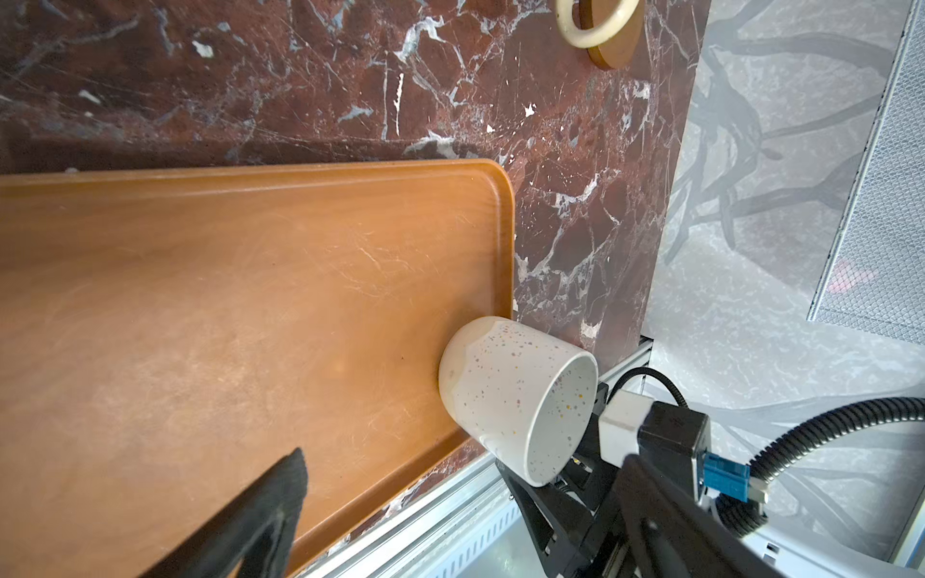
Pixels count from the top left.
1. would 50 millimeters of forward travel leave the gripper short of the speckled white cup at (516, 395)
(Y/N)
Y
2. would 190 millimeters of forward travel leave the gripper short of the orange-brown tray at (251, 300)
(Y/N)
N
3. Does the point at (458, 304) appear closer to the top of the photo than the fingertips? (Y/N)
Y.
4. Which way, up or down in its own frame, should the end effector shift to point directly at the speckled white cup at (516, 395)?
Go down.
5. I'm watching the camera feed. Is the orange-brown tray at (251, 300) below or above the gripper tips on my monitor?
In the picture, the orange-brown tray at (251, 300) is above the gripper tips.
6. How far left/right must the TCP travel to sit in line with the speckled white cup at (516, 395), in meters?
About 0.034 meters right.
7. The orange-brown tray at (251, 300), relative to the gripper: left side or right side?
Should be left.
